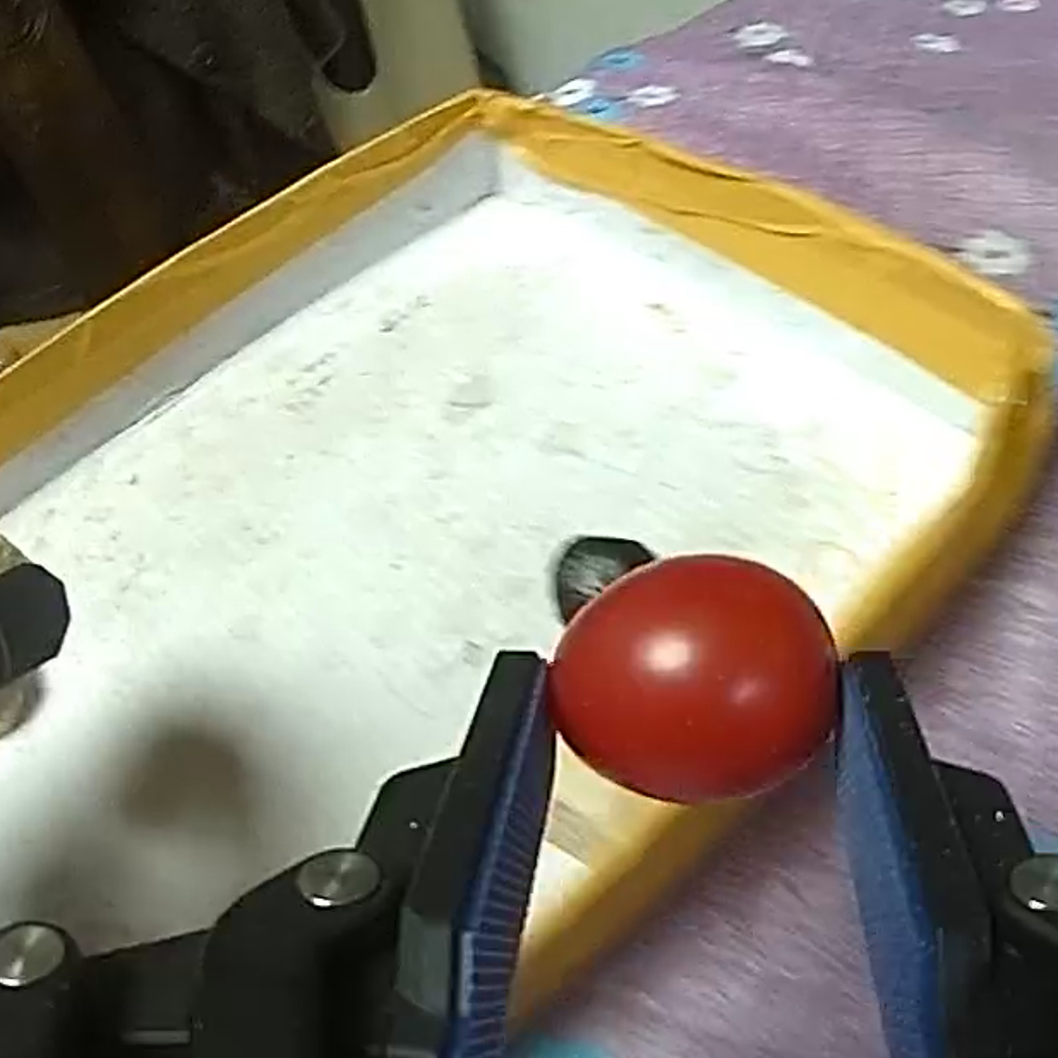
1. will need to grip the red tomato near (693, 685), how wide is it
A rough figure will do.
Approximately 30 millimeters
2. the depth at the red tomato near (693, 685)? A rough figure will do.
Approximately 100 millimeters
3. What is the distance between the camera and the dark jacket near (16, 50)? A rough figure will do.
Approximately 730 millimeters
